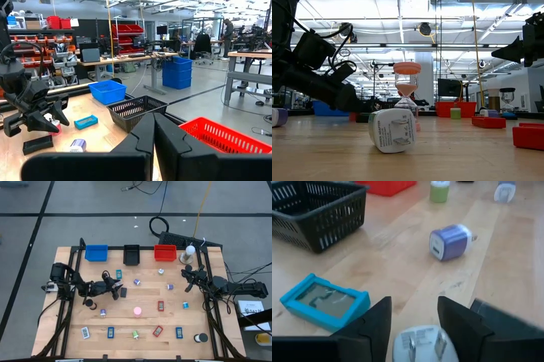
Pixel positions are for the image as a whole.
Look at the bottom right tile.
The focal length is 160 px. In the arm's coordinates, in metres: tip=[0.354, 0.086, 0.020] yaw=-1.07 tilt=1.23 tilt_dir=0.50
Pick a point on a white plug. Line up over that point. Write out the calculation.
White plug: pixel (424, 344)
Where the gripper would land: (411, 322)
Offset right in the picture ~ 0.002 m
Offset up in the picture ~ -0.035 m
Picture right, in the arm's axes = (cos(yaw), sin(yaw)) = (cos(-1.07), sin(-1.07)) = (0.480, -0.877)
Picture up, in the arm's axes = (-sin(yaw), cos(yaw)) = (0.877, 0.480)
Move = offset right * picture right + offset up * picture up = 0.002 * (0.480, -0.877) + (-0.035) * (0.877, 0.480) = (-0.030, -0.019) m
New position = tip + move = (0.354, 0.086) + (-0.030, -0.019) = (0.324, 0.067) m
Length of the move = sqrt((-0.030)**2 + (-0.019)**2) = 0.036 m
Lined up already (within 0.02 m)? 0.036 >= 0.02, so no
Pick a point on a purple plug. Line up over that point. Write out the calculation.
Purple plug: pixel (450, 242)
Where the gripper would land: (411, 322)
Offset right in the picture ~ 0.042 m
Offset up in the picture ~ 0.073 m
Picture right, in the arm's axes = (cos(yaw), sin(yaw)) = (cos(-1.07), sin(-1.07)) = (0.480, -0.877)
Picture up, in the arm's axes = (-sin(yaw), cos(yaw)) = (0.877, 0.480)
Move = offset right * picture right + offset up * picture up = 0.042 * (0.480, -0.877) + 0.073 * (0.877, 0.480) = (0.084, -0.002) m
New position = tip + move = (0.354, 0.086) + (0.084, -0.002) = (0.438, 0.084) m
Length of the move = sqrt(0.084**2 + (-0.002)**2) = 0.084 m
Lined up already (within 0.02 m)? 0.084 >= 0.02, so no
